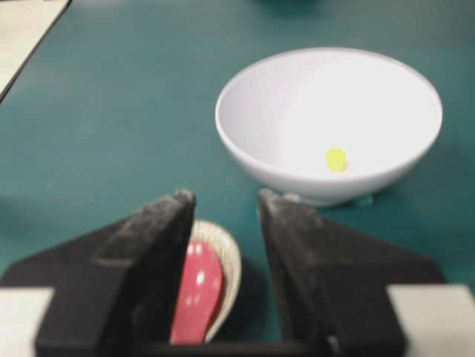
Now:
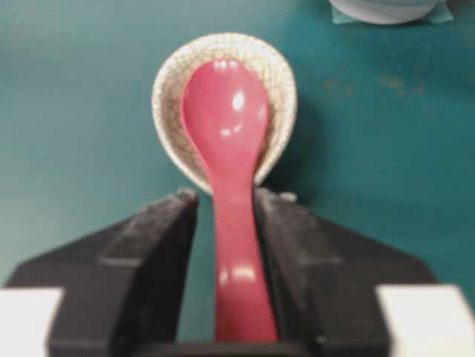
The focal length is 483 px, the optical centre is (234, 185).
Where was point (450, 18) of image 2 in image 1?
[371, 201]
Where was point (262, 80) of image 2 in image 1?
[219, 259]
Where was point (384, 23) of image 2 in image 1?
[321, 207]
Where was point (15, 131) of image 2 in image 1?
hidden
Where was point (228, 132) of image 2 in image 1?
[190, 301]
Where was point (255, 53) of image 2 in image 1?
[215, 238]
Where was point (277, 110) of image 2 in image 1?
[227, 283]
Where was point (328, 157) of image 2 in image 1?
[268, 317]
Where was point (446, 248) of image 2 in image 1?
out of view
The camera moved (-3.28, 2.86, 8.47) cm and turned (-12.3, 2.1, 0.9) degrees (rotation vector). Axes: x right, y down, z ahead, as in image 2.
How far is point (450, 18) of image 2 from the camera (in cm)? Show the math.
In image 1: (371, 201)
Lens distortion: small
With the camera's turn undone = (371, 201) rotated by (12.3, -2.1, -0.9) degrees = (354, 95)
Disparity in x = 354 - 450 = -96 px
Pixels from centre = 354 - 234 = 120 px
Depth = (focal length * move right - pixels from centre * move ahead) / disparity = (483 * (-3.28) - 120 * 8.47) / (-96) = (-1584.24 - 1016.4) / (-96) = -2600.64 / (-96) = 27.1 cm
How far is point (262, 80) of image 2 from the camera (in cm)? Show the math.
In image 1: (219, 259)
Lens distortion: small
With the camera's turn undone = (219, 259) rotated by (12.3, -2.1, -0.9) degrees = (202, 155)
Disparity in y = 155 - 80 = 75 px
Pixels from centre = 155 - 185 = -30 px
Depth = (focal length * move down - pixels from centre * move ahead) / disparity = (483 * 2.86 - (-30) * 8.47) / 75 = (1381.38 - (-254.1)) / 75 = 1635.48 / 75 = 21.8 cm
